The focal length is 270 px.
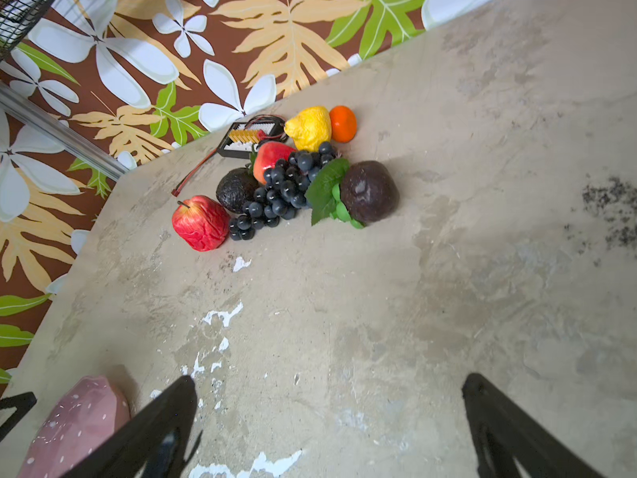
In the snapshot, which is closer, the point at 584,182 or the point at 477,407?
the point at 477,407

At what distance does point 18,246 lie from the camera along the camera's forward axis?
62.4 cm

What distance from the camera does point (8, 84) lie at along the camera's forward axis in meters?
0.616

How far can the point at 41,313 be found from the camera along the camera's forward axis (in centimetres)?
64.2

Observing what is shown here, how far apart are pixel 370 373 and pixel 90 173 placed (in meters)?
0.908

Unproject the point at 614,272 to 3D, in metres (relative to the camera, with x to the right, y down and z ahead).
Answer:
(0.207, 0.022, 0.181)

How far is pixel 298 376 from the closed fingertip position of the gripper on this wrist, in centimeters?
18.0

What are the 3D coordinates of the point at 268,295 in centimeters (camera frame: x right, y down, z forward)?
(-5.9, 6.3, 32.2)

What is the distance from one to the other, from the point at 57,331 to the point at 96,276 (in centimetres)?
11.6

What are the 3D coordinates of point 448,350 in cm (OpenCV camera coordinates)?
(10.3, 8.2, 20.9)

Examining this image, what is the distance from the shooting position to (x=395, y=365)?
223 millimetres

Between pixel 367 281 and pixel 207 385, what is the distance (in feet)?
0.696

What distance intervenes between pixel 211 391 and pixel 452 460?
0.242 m

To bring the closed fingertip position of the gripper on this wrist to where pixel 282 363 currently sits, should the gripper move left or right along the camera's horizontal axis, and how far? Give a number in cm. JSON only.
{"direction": "left", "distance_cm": 4.0}

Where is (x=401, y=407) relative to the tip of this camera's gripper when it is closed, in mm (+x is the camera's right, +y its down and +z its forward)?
(62, 72, 113)

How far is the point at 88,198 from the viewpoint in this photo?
0.753 m

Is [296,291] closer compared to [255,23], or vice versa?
[296,291]

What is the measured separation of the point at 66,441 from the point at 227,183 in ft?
1.241

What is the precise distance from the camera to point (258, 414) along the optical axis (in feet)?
0.855

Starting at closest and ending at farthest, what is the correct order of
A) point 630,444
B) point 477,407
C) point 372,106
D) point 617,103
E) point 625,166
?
point 477,407 < point 630,444 < point 625,166 < point 617,103 < point 372,106

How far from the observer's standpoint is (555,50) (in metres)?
0.279

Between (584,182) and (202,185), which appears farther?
(202,185)

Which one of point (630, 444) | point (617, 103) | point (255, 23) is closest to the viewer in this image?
point (630, 444)

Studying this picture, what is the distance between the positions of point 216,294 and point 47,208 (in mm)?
627

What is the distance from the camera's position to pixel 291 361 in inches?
10.60

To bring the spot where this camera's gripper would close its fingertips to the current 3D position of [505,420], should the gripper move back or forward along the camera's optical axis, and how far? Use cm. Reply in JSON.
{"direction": "back", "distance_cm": 2.4}

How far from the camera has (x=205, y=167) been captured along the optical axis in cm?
54.8
